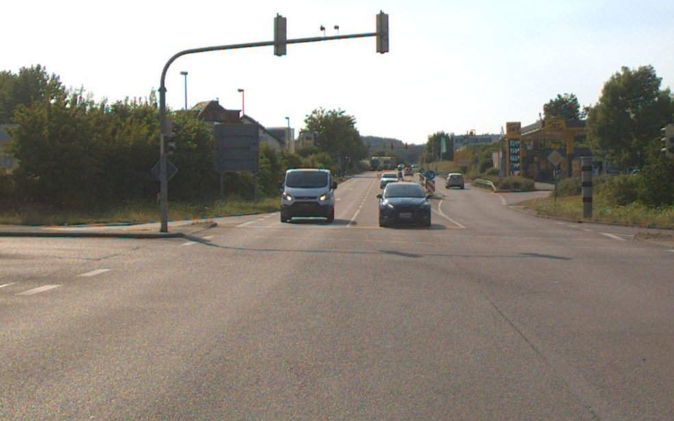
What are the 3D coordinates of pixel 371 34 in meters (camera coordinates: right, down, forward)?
(1.03, -5.08, 33.26)

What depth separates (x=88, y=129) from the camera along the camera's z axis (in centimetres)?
5367

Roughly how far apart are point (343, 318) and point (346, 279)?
5343 millimetres

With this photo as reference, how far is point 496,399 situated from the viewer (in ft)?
26.3

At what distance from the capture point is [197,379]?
29.4 feet

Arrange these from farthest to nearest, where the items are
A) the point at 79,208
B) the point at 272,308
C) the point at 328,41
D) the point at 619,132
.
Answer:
the point at 619,132, the point at 79,208, the point at 328,41, the point at 272,308

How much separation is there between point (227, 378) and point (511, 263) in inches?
543

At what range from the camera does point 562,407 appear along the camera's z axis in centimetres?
767

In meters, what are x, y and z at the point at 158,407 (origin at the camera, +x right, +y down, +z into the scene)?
(-1.23, 1.29, 7.75)

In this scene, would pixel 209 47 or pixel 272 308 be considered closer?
pixel 272 308

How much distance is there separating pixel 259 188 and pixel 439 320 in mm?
58329

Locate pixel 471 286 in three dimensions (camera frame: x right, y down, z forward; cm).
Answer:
(209, 112, 1699)

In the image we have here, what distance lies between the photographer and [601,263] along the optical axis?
21.5 meters

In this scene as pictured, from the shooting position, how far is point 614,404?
7789 millimetres

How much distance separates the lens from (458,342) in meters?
10.9

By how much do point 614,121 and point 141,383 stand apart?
65458mm

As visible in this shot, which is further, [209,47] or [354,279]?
[209,47]

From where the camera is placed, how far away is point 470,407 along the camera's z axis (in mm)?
7707

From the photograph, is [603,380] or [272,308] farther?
[272,308]

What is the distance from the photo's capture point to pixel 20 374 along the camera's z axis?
9.18 m

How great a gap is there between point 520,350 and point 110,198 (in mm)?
45339

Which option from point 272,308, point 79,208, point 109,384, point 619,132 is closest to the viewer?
point 109,384

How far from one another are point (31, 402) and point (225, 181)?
199 ft
